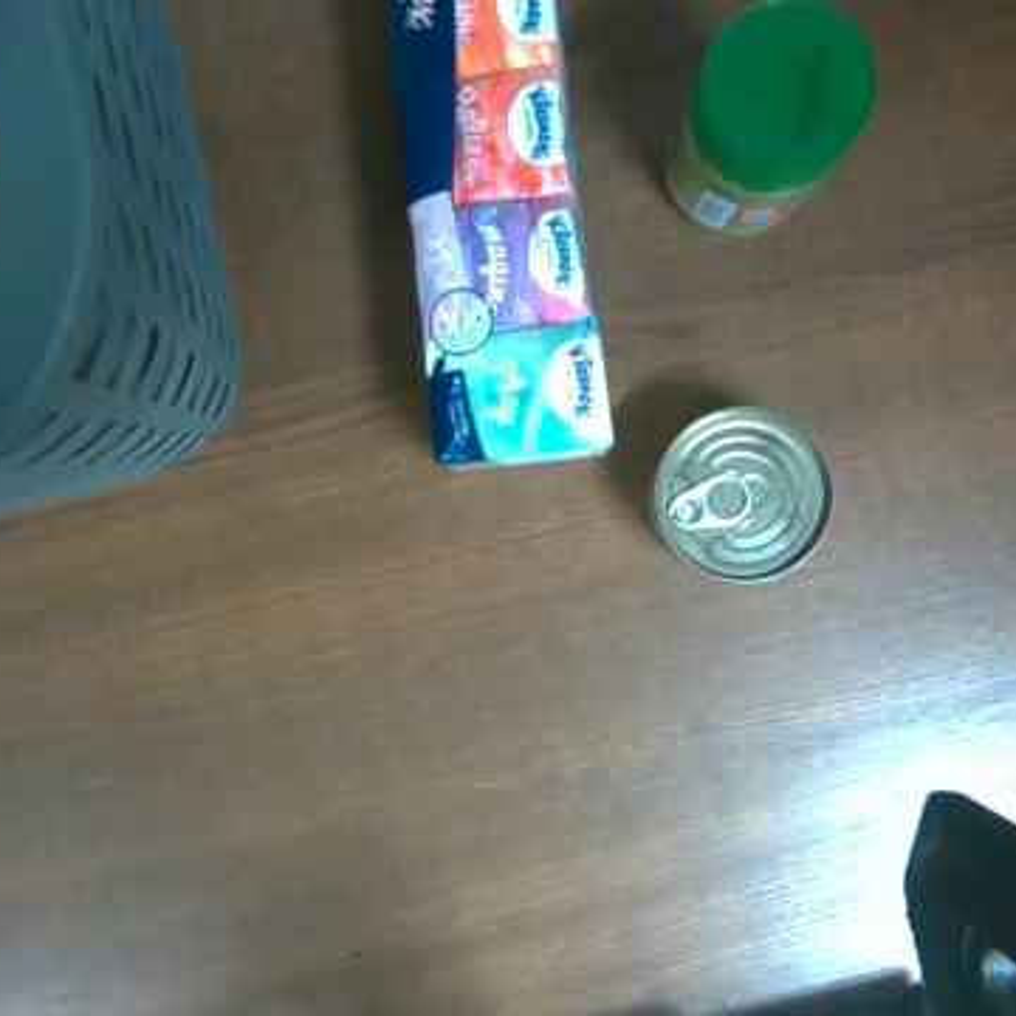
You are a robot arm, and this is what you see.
Q: What's the camera's distance to the small round tin can, in millimetres? Roughly is fine.
A: 395
Q: Tell me the width of the small round tin can in the real world. Measure in millimetres. Roughly is fine.
A: 76
Q: depth of the green-lidded jar
Measure in millimetres. Roughly is fine.
A: 346
